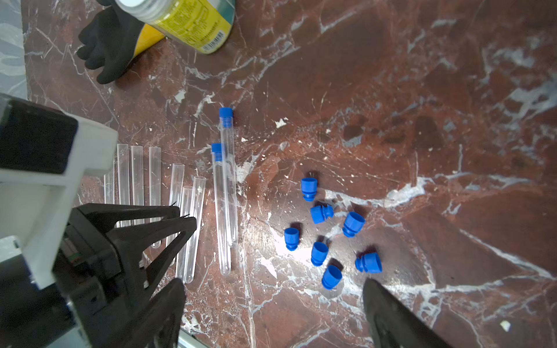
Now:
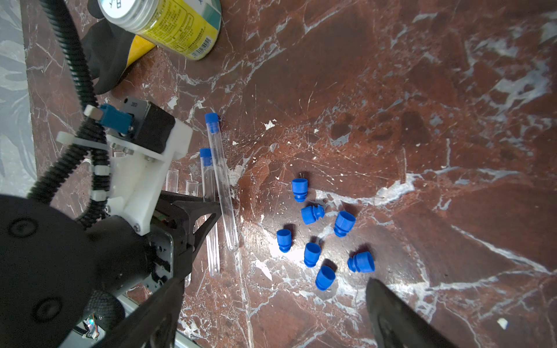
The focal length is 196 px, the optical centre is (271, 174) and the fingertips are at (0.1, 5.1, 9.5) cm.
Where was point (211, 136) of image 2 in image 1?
[222, 131]
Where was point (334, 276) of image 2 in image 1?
[340, 275]
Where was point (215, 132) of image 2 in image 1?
[227, 127]
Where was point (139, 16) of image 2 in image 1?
[154, 6]
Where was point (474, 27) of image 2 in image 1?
[492, 36]
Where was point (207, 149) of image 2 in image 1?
[218, 144]
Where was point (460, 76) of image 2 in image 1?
[476, 84]
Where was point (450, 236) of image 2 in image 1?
[458, 240]
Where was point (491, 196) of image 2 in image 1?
[500, 203]
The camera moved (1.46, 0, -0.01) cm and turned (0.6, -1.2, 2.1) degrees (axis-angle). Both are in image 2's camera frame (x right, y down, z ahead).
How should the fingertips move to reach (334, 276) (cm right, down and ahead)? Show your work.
Match in image 1: (340, 275)
Lens distortion: small
Corrected for the turn = (340, 275) rotated by (-0.6, 1.2, -2.1) degrees = (349, 276)
Shift in x = 349 - 334 = 15 px
Pixels from centre = 349 - 271 = 78 px
Depth = (focal length * move right - pixels from centre * move ahead) / shift = (196 * 1.46 - 78 * (-0.01)) / 15 = (286.16 - (-0.78)) / 15 = 286.94 / 15 = 19.1 cm
Right of the camera ~ 6.1 cm
Down from the camera ~ 9.2 cm
From the fingertips = (right, down, depth) - fingertips = (6.1, 9.2, 19.1) - (0.1, 5.1, 9.5) = (6.0, 4.1, 9.6) cm
Between the fingers? no
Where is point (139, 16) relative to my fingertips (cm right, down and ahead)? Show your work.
Match in image 1: (154, 6)
Lens distortion: small
Corrected for the turn = (154, 6) rotated by (-0.6, 1.2, -2.1) degrees = (155, 16)
Shift in x = 155 - 139 = 16 px
Pixels from centre = 155 - 271 = -116 px
Depth = (focal length * move right - pixels from centre * move ahead) / shift = (196 * 1.46 - (-116) * (-0.01)) / 16 = (286.16 - 1.16) / 16 = 285 / 16 = 17.8 cm
Right of the camera ~ -12.1 cm
Down from the camera ~ -13.5 cm
From the fingertips = (right, down, depth) - fingertips = (-12.1, -13.5, 17.8) - (0.1, 5.1, 9.5) = (-12.2, -18.6, 8.3) cm
Between the fingers? no
